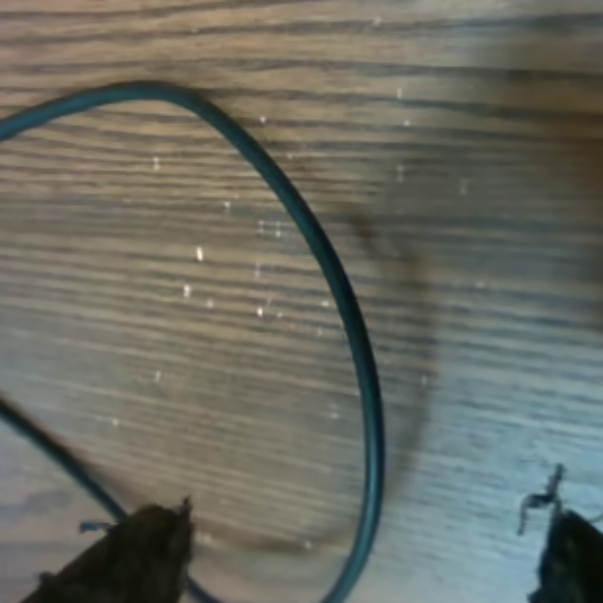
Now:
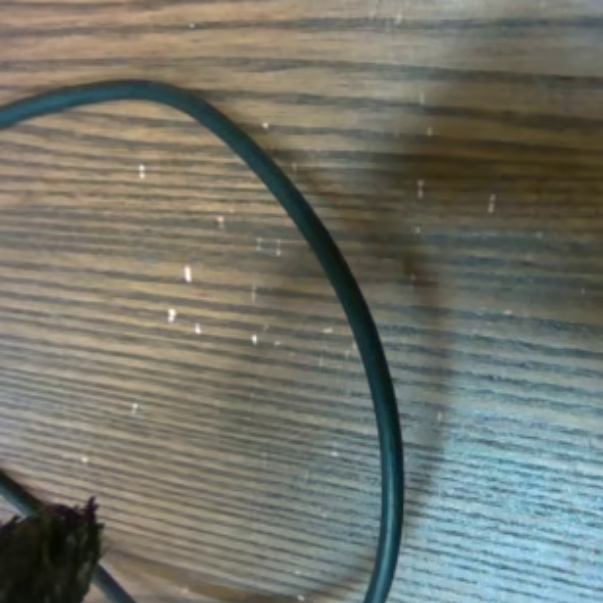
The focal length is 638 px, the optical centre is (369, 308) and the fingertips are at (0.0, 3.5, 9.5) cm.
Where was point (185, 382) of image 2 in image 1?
[199, 352]
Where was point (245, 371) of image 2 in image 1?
[252, 340]
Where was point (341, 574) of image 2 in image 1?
[343, 523]
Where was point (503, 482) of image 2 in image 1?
[482, 438]
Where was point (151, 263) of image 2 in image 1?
[168, 245]
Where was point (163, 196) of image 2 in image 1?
[176, 184]
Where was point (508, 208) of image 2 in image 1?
[478, 190]
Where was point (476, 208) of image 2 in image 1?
[450, 191]
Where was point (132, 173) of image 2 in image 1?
[148, 164]
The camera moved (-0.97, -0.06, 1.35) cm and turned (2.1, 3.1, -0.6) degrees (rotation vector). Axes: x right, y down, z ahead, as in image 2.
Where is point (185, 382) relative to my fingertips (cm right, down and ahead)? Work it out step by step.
Match in image 1: (199, 352)
Lens distortion: small
Without the rotation = (199, 352) rotated by (-2.1, -3.1, 0.6) degrees = (160, 374)
Parallax in x = 160 − 185 = -25 px
Pixels from centre = 160 − 369 = -209 px
Depth = (focal length × move right − pixels from centre × move ahead) ÷ parallax = (638 × (-0.97) − (-209) × 1.35) ÷ (-25) = (-618.86 − (-282.15)) ÷ (-25) = -336.71 ÷ (-25) = 13.5 cm
Right of the camera = (x − centre x) × depth ÷ focal length = (185 − 369) × 13.5 ÷ 638 = -3.9 cm
Down from the camera = (y − centre y) × depth ÷ focal length = (382 − 308) × 13.5 ÷ 638 = 1.6 cm
Offset = (right, down, depth) − fingertips = (-3.9, 1.6, 13.5) − (0.0, 3.5, 9.5) = (-3.9, -1.9, 4.0) cm
Is that point where the fingertips would close? no
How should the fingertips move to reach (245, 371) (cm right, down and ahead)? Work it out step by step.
Match in image 1: (252, 340)
Lens distortion: small
Without the rotation = (252, 340) rotated by (-2.1, -3.1, 0.6) degrees = (215, 363)
Parallax in x = 215 − 245 = -30 px
Pixels from centre = 215 − 369 = -154 px
Depth = (focal length × move right − pixels from centre × move ahead) ÷ parallax = (638 × (-0.97) − (-154) × 1.35) ÷ (-30) = (-618.86 − (-207.9)) ÷ (-30) = -410.96 ÷ (-30) = 13.7 cm
Right of the camera = (x − centre x) × depth ÷ focal length = (245 − 369) × 13.7 ÷ 638 = -2.7 cm
Down from the camera = (y − centre y) × depth ÷ focal length = (371 − 308) × 13.7 ÷ 638 = 1.4 cm
Offset = (right, down, depth) − fingertips = (-2.7, 1.4, 13.7) − (0.0, 3.5, 9.5) = (-2.7, -2.1, 4.2) cm
Is that point where the fingertips would close? no
